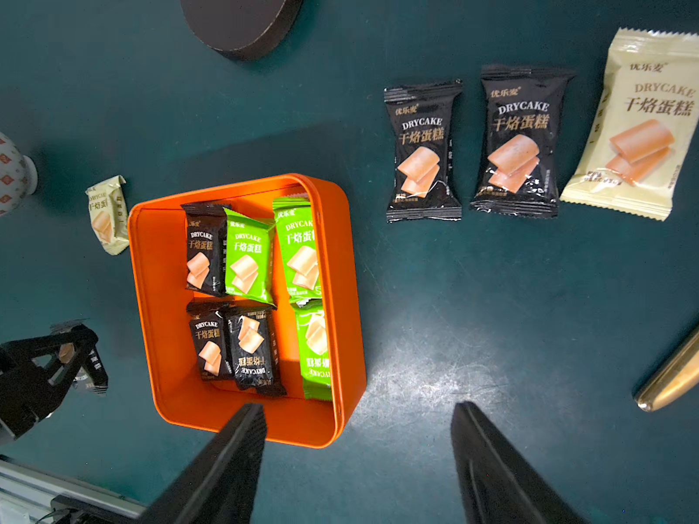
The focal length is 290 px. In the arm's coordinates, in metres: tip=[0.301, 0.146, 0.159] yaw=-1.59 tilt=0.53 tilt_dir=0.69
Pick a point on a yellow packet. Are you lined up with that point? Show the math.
Yellow packet: at (663, 70)
Spot straight below the gripper: (420, 314)
Gap right in the picture ≈ 0.130 m
Gap up in the picture ≈ 0.145 m
Picture right, in the arm's axes = (cos(yaw), sin(yaw)) = (cos(-1.59), sin(-1.59)) = (-0.019, -1.000)
Picture up, in the arm's axes = (-sin(yaw), cos(yaw)) = (1.000, -0.019)
Move = gap right × picture right + gap up × picture up = 0.130 × (-0.019, -1.000) + 0.145 × (1.000, -0.019) = (0.143, -0.133) m
Goal = tip + move = (0.301, 0.146) + (0.143, -0.133) = (0.444, 0.013) m
Length of the move = √(0.143² + (-0.133)²) = 0.195 m
Lined up (within 0.02 m)? 0.195 ≥ 0.02, so no
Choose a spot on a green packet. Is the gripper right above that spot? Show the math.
Green packet: at (250, 233)
Spot straight below the gripper: (420, 314)
Gap right in the picture ≈ -0.149 m
Gap up in the picture ≈ 0.058 m
Picture right, in the arm's axes = (cos(yaw), sin(yaw)) = (cos(-1.59), sin(-1.59)) = (-0.019, -1.000)
Picture up, in the arm's axes = (-sin(yaw), cos(yaw)) = (1.000, -0.019)
Move = gap right × picture right + gap up × picture up = -0.149 × (-0.019, -1.000) + 0.058 × (1.000, -0.019) = (0.061, 0.148) m
Goal = tip + move = (0.301, 0.146) + (0.061, 0.148) = (0.362, 0.294) m
Length of the move = √(0.061² + 0.148²) = 0.160 m
Lined up (within 0.02 m)? 0.160 ≥ 0.02, so no
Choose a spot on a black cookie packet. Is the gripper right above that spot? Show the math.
Black cookie packet: at (419, 106)
Spot straight below the gripper: (420, 314)
Gap right in the picture ≈ -0.002 m
Gap up in the picture ≈ 0.143 m
Picture right, in the arm's axes = (cos(yaw), sin(yaw)) = (cos(-1.59), sin(-1.59)) = (-0.019, -1.000)
Picture up, in the arm's axes = (-sin(yaw), cos(yaw)) = (1.000, -0.019)
Move = gap right × picture right + gap up × picture up = -0.002 × (-0.019, -1.000) + 0.143 × (1.000, -0.019) = (0.143, -0.001) m
Goal = tip + move = (0.301, 0.146) + (0.143, -0.001) = (0.444, 0.145) m
Length of the move = √(0.143² + (-0.001)²) = 0.143 m
Lined up (within 0.02 m)? 0.143 ≥ 0.02, so no
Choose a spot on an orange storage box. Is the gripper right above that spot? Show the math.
Orange storage box: at (198, 405)
Spot straight below the gripper: (420, 314)
Gap right in the picture ≈ -0.202 m
Gap up in the picture ≈ -0.096 m
Picture right, in the arm's axes = (cos(yaw), sin(yaw)) = (cos(-1.59), sin(-1.59)) = (-0.019, -1.000)
Picture up, in the arm's axes = (-sin(yaw), cos(yaw)) = (1.000, -0.019)
Move = gap right × picture right + gap up × picture up = -0.202 × (-0.019, -1.000) + (-0.096) × (1.000, -0.019) = (-0.092, 0.204) m
Goal = tip + move = (0.301, 0.146) + (-0.092, 0.204) = (0.209, 0.350) m
Length of the move = √((-0.092)² + 0.204²) = 0.224 m
Lined up (within 0.02 m)? 0.224 ≥ 0.02, so no
